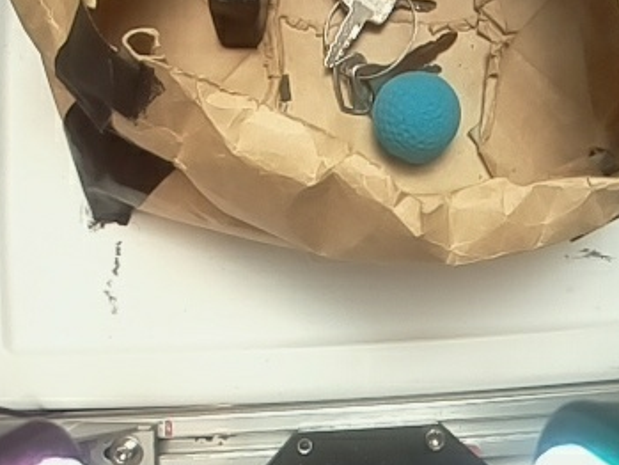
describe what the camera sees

An open brown paper bag patched with black tape holds a blue ball, a key ring with keys and a dark object, with metal hardware along the bottom edge of the view.

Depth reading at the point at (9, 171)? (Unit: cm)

28.1 centimeters

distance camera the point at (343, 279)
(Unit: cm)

27.4 centimeters

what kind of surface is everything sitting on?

It's a smooth white surface with a few dark scuff marks.

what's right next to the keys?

A blue textured ball is right next to the keys.

